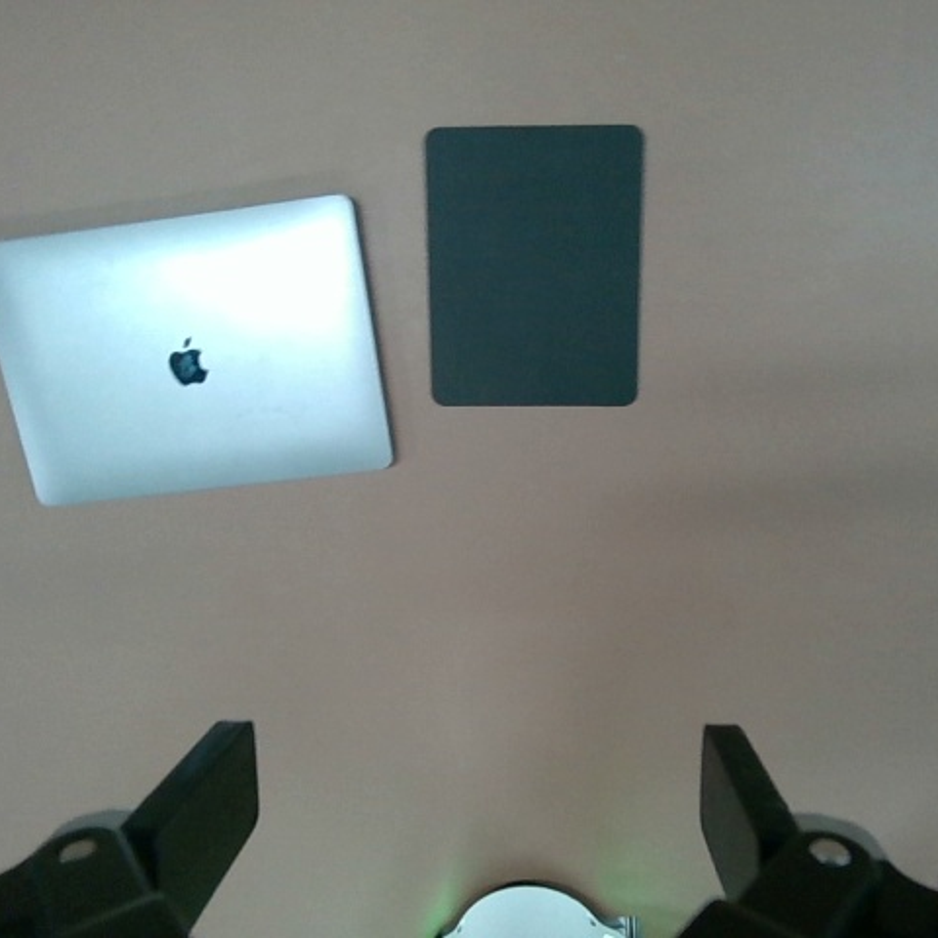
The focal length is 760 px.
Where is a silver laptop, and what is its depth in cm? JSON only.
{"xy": [188, 352], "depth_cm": 59.6}
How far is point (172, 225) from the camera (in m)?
0.576
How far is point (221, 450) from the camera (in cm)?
61.6
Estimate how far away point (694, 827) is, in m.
0.690
